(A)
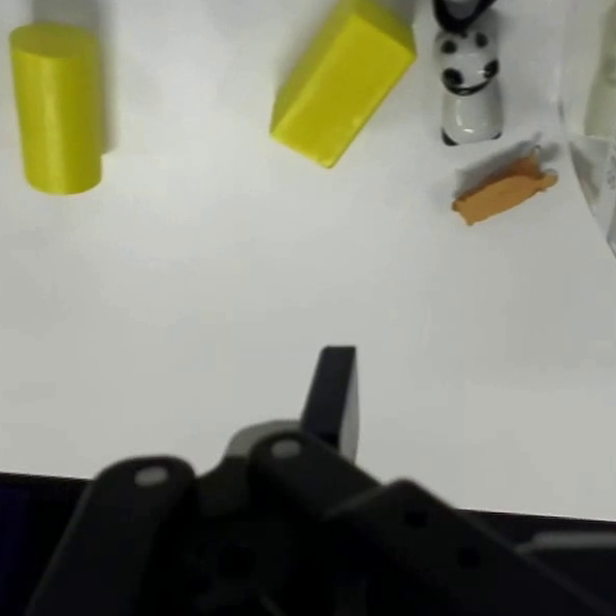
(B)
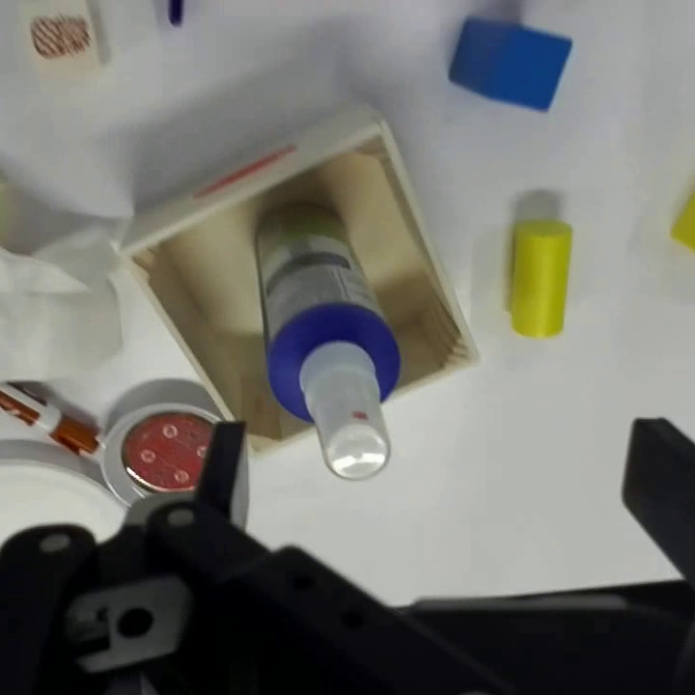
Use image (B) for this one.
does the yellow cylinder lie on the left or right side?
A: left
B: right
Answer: B
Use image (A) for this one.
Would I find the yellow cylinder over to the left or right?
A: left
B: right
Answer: A
